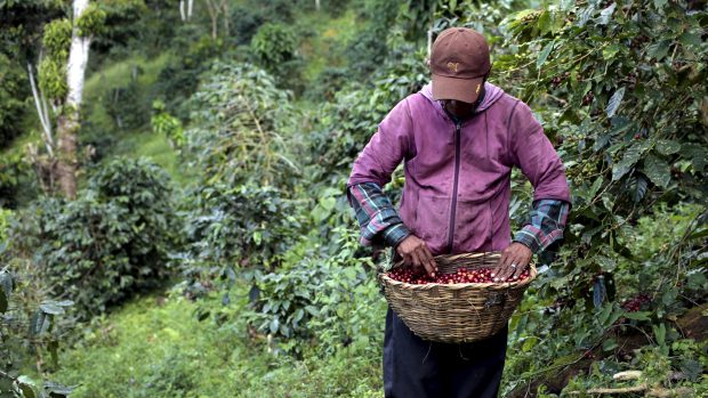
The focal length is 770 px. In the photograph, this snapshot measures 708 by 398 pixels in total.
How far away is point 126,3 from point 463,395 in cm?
1345

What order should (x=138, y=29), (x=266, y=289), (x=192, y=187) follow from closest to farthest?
(x=266, y=289) → (x=192, y=187) → (x=138, y=29)

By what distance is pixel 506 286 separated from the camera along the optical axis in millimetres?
2350

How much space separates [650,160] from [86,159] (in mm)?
12349

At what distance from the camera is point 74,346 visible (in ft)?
25.0

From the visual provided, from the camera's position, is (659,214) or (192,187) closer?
(659,214)

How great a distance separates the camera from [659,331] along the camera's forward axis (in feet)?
10.6

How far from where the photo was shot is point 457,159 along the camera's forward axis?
250 cm

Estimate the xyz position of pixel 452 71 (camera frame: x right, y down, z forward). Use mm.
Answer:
(302, -391, 2359)

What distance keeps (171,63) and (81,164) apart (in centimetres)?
1414

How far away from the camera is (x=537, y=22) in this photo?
336 centimetres

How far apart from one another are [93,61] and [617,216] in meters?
27.4

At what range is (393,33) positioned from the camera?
27.8ft

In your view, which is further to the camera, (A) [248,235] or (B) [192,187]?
(B) [192,187]

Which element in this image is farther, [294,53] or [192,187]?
[294,53]

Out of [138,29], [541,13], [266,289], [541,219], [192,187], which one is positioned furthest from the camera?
[138,29]

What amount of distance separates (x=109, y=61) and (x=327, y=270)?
25985 mm

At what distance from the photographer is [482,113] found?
2.48 m

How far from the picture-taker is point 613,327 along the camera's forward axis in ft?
11.4

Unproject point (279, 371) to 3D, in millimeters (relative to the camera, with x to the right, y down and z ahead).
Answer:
(-458, 1057, 4730)

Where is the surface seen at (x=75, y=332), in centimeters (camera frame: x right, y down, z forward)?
(-282, 136, 784)

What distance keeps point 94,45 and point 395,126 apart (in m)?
18.4

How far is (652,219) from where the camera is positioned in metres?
5.70
